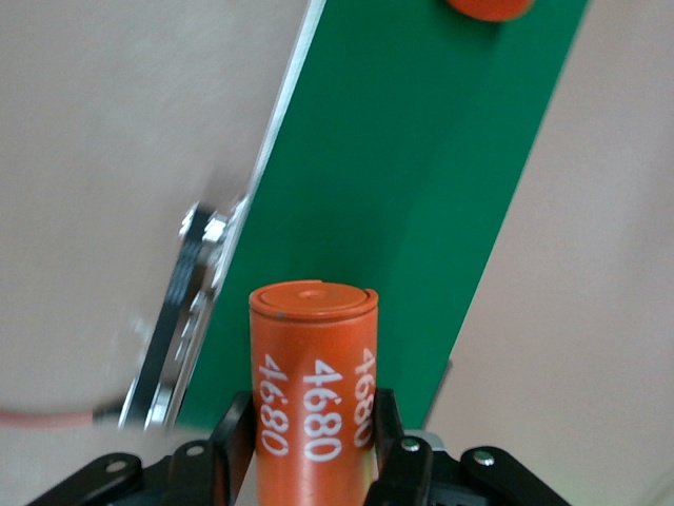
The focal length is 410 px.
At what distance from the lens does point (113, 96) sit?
0.243 m

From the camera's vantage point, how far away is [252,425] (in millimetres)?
154

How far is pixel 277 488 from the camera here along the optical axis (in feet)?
0.450

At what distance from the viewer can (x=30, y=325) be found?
253mm

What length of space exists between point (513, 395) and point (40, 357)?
378mm

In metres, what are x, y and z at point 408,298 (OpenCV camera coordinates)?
(0.041, 0.025, 0.246)

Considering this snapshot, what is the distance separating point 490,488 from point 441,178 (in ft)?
0.573

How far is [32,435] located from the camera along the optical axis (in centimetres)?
26.5

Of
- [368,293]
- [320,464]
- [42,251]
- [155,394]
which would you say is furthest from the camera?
[42,251]

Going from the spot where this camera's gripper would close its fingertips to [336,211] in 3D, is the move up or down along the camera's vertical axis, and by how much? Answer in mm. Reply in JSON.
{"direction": "up", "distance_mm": 88}

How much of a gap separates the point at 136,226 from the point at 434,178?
0.188 meters

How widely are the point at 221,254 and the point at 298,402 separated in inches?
4.50

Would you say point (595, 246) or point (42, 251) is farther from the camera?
point (595, 246)

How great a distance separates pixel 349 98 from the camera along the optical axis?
215mm

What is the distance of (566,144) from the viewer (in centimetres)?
34.4

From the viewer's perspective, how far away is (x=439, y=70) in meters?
0.224

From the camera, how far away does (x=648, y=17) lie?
0.342 m

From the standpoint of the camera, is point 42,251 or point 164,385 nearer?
point 164,385

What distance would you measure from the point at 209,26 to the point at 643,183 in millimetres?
392

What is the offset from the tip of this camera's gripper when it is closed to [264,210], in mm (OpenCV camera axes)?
(-29, -87, 50)

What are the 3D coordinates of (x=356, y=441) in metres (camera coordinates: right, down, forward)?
(0.005, 0.062, 0.138)

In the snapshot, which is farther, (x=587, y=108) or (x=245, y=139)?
(x=587, y=108)

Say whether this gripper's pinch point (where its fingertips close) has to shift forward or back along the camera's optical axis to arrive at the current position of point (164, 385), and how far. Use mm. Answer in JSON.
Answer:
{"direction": "forward", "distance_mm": 59}

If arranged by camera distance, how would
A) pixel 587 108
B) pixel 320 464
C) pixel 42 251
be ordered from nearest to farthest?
pixel 320 464
pixel 42 251
pixel 587 108

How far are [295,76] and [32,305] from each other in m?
0.213

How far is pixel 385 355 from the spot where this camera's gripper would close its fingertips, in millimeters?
93

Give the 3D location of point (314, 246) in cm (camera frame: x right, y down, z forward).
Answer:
(-1.4, -0.6, 22.5)
